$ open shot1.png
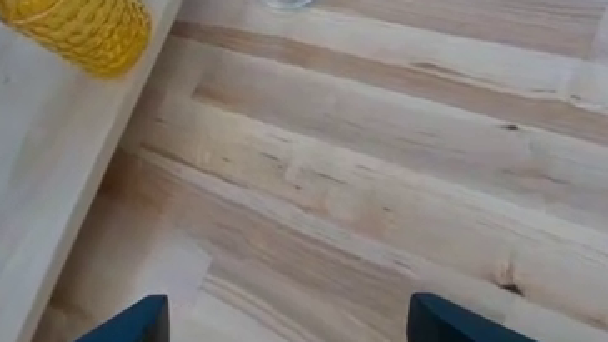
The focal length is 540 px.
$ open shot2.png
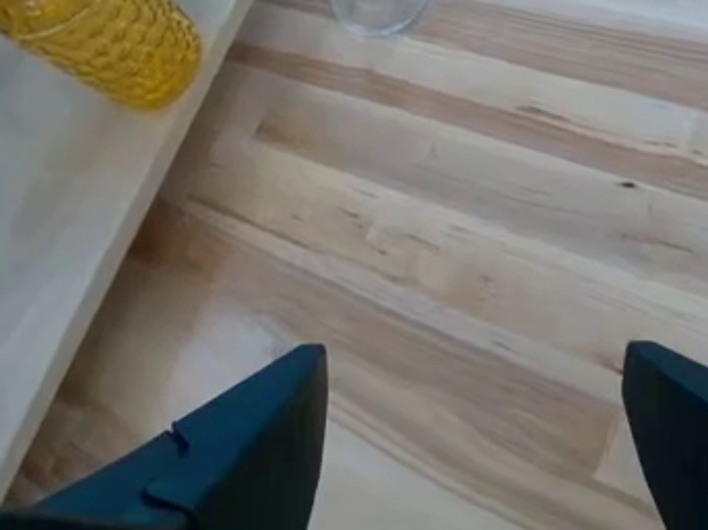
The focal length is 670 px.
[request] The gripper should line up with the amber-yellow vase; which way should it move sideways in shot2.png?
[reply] Left
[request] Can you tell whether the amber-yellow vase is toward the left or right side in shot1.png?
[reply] Left
